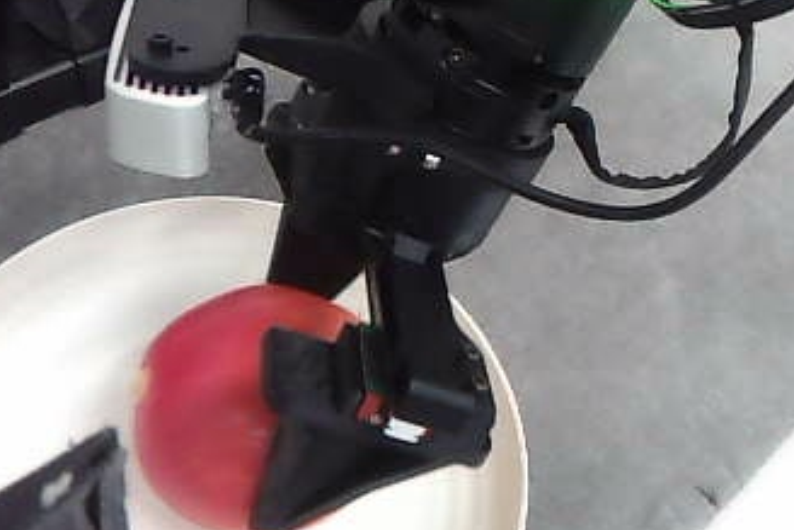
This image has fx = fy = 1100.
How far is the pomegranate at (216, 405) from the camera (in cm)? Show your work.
Physical size ≈ 7.2 cm
Edge pixels: (170, 504), (274, 285)
Size in the image = sqrt((274 - 170)^2 + (504 - 285)^2) = 242 px
Distance = focal length * physical size / size in the image = 1100 * 7.2 / 242 = 32.7 cm
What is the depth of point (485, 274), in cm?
47.2
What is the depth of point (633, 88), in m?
0.58
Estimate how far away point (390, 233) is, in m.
0.31
